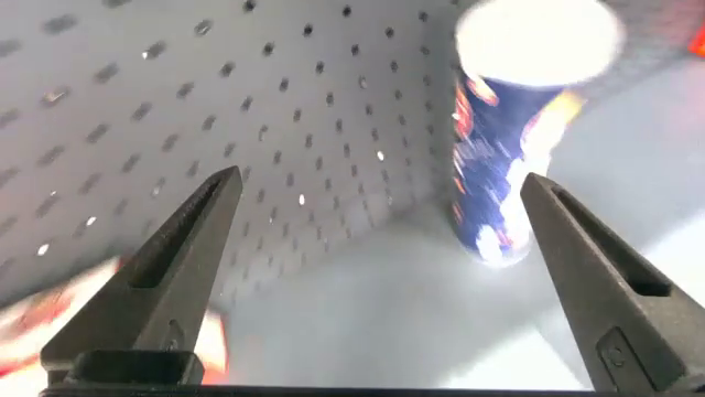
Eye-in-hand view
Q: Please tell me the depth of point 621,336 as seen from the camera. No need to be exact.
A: about 8 centimeters
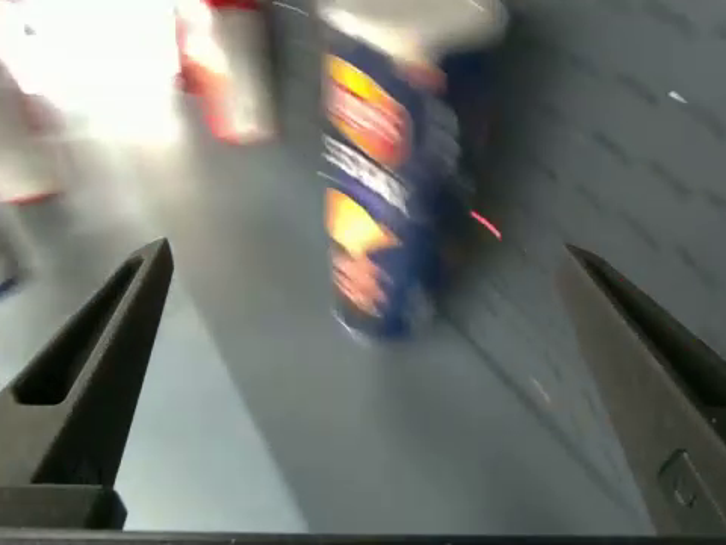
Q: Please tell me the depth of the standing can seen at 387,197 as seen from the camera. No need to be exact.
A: about 26 centimeters
